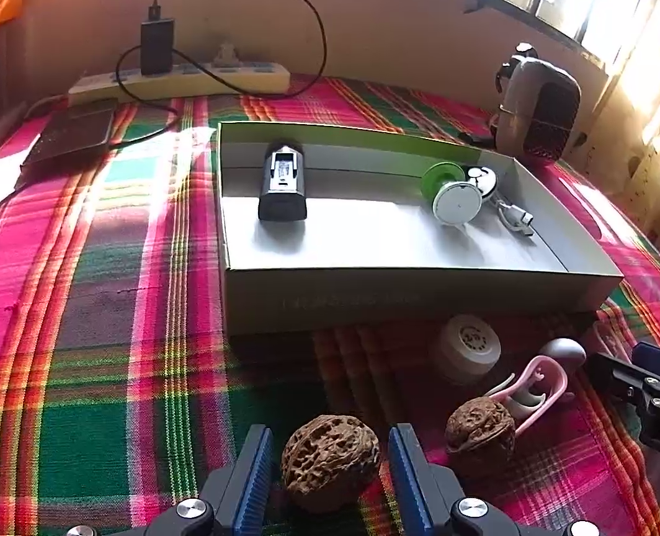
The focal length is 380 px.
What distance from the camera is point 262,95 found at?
40.3 cm

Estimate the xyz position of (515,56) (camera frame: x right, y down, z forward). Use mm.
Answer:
(214, -262, 368)

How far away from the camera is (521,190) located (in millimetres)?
294

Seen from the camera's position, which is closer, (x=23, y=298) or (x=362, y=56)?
(x=23, y=298)

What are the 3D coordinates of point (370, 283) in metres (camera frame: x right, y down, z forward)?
(0.015, 0.006, 0.147)

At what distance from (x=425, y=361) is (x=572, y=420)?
0.084m

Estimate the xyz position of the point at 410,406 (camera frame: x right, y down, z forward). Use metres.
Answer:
(0.032, 0.054, 0.142)

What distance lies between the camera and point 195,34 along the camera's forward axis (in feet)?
1.448

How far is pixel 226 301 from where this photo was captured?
0.136 m

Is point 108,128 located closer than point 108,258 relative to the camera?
No

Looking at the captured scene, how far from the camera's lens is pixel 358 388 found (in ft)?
0.472

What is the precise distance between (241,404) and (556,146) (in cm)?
46.7

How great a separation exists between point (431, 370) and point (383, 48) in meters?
0.538

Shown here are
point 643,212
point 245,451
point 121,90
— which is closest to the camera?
point 245,451

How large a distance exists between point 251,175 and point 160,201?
0.062 m

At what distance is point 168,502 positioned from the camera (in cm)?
9.7

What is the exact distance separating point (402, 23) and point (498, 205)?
39.6cm

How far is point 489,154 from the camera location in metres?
0.292

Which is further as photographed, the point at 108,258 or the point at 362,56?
the point at 362,56

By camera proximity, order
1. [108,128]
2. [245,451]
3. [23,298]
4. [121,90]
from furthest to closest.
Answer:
1. [121,90]
2. [108,128]
3. [23,298]
4. [245,451]

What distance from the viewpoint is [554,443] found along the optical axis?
5.42 inches

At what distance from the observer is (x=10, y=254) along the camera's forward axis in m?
0.165

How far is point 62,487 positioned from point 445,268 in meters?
0.166
